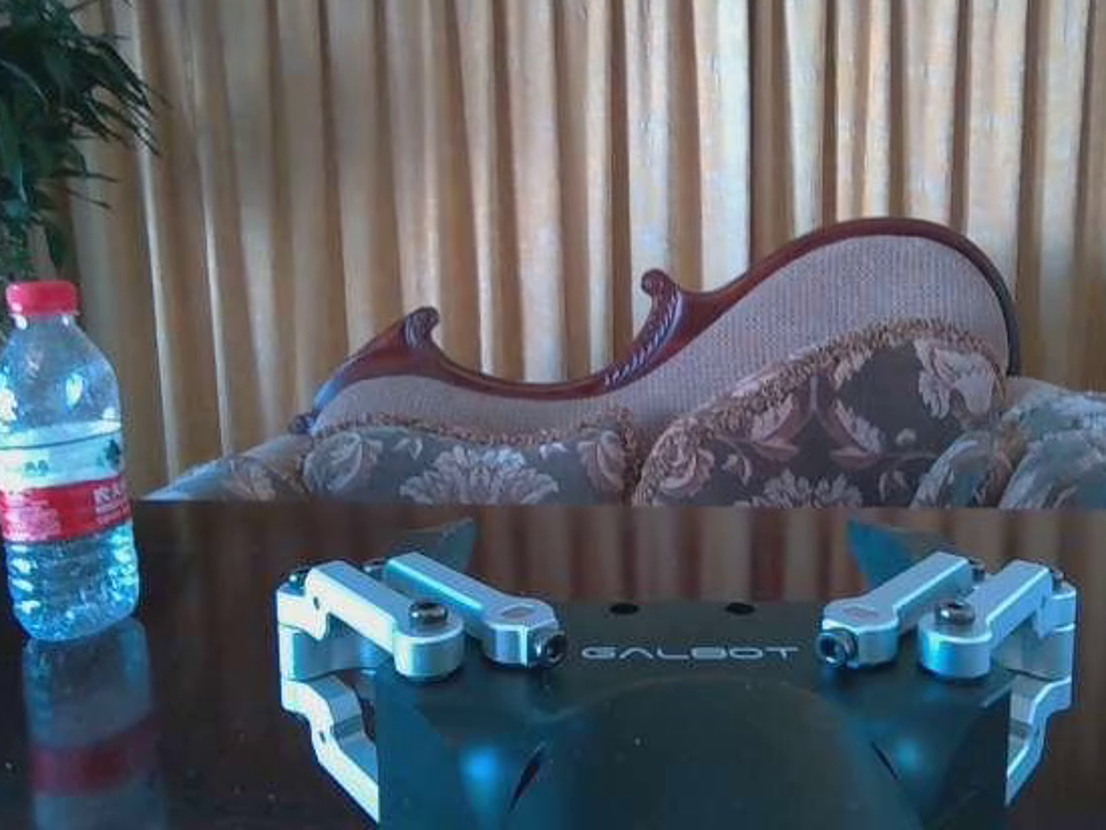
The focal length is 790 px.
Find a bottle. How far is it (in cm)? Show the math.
Pixel: (61, 469)
Edge pixels: (36, 281), (78, 640)
Apparent size = sqrt((78 - 36)^2 + (640 - 281)^2) = 361 px
Real size ≈ 20.9 cm
Depth = focal length * real size / apparent size = 790 * 20.9 / 361 = 45.7 cm
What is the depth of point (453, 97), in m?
2.333
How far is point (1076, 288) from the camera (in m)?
2.260
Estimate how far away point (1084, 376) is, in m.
2.272
